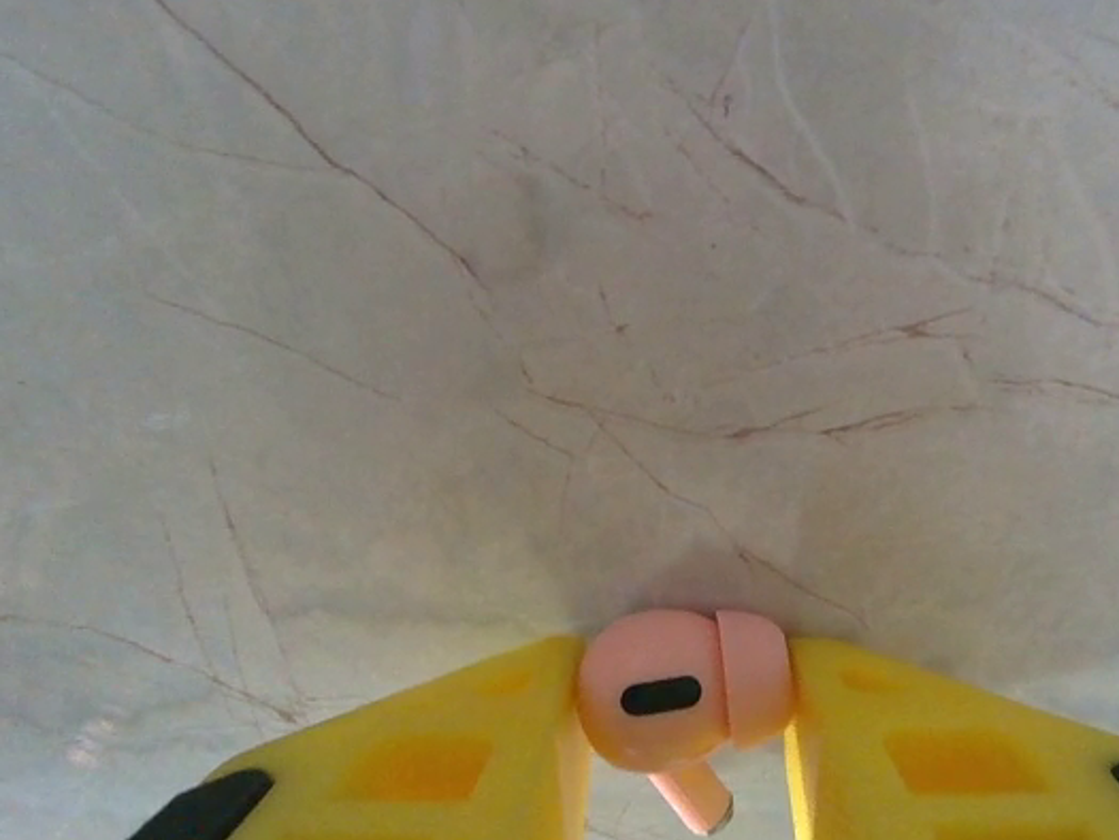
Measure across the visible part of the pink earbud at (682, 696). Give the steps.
Physical size ≈ 2.0 cm
Endpoints: (592, 641), (758, 742)
Size in pixels = √((758 − 592)² + (742 − 641)²) = 194 px
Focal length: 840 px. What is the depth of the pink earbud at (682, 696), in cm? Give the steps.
Distance = focal length × physical size / size in pixels = 840 × 2.0 / 194 = 8.7 cm
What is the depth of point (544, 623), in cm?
9.2
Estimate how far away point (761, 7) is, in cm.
6.1
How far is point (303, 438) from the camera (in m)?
0.083
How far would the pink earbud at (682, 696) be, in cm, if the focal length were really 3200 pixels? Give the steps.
Distance = focal length × physical size / size in pixels = 3200 × 2.0 / 194 = 33.0 cm
